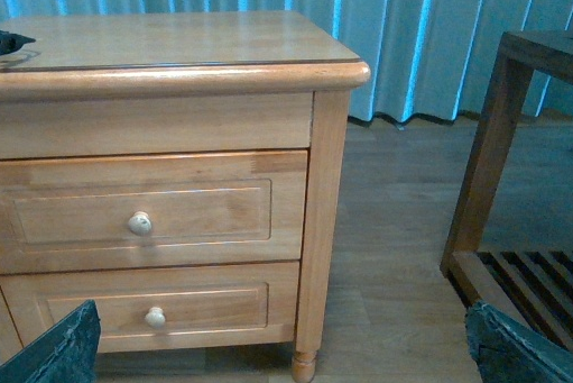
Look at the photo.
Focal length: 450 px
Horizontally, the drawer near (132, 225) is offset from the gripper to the left.
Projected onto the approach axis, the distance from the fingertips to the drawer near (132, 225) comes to 339 mm.
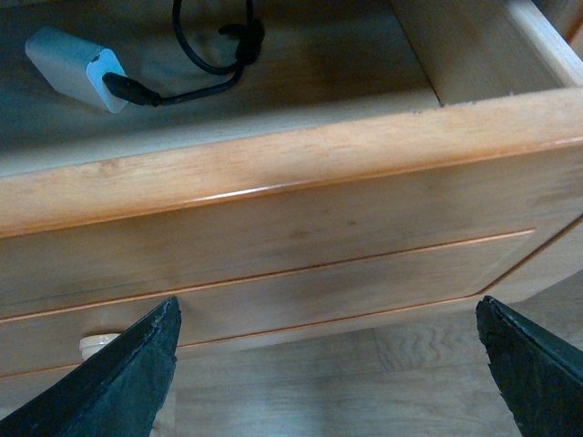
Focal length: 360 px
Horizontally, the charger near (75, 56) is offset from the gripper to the left.
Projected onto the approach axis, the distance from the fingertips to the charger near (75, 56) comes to 149 mm.
